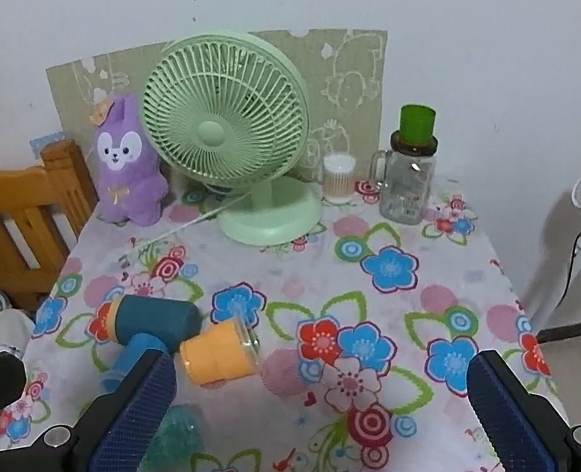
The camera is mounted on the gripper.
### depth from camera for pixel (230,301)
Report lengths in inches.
20.4 inches

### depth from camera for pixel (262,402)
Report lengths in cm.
40.4 centimeters

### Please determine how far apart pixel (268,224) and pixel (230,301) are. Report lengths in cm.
14.6 centimeters

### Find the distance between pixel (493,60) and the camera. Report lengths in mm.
565 millimeters

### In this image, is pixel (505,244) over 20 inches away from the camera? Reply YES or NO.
YES

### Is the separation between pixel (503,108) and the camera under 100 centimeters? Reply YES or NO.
YES

